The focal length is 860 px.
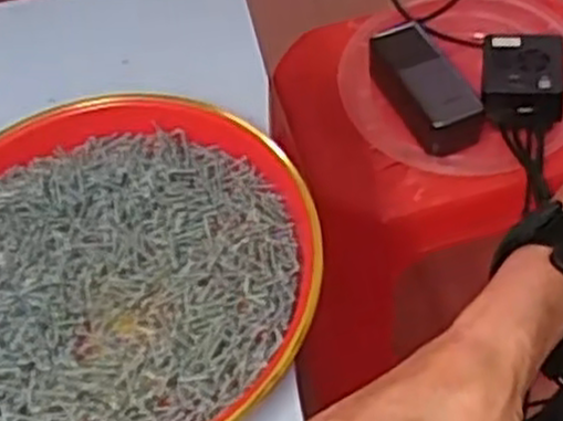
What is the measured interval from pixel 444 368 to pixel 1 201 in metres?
0.278

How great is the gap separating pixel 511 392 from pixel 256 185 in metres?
0.219

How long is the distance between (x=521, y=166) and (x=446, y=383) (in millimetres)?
491

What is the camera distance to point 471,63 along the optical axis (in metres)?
0.845

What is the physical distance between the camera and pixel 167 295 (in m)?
0.447

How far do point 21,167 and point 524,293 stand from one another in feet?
0.988

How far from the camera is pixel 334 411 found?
31.1 cm

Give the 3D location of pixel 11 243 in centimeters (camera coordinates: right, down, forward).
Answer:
(-14.2, 1.8, 46.9)

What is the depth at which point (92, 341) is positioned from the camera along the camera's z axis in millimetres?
441

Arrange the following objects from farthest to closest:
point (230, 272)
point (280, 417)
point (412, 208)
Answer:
1. point (412, 208)
2. point (230, 272)
3. point (280, 417)

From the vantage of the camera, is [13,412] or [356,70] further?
[356,70]

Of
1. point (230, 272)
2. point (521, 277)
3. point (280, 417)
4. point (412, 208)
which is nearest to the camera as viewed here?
point (521, 277)

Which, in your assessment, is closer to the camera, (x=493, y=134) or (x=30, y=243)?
(x=30, y=243)

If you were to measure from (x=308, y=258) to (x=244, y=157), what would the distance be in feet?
0.247

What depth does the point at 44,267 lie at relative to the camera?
460 millimetres

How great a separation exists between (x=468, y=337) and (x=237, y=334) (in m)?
0.149

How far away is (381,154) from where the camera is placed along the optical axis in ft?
2.622

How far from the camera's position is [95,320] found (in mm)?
446

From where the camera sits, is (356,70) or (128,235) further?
(356,70)

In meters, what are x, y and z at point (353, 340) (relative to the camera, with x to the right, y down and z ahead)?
(0.068, 0.123, 0.809)

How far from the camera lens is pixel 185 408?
16.19 inches

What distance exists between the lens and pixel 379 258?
2.572 feet

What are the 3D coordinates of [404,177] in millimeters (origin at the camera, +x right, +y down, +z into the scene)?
(113, -30, 782)
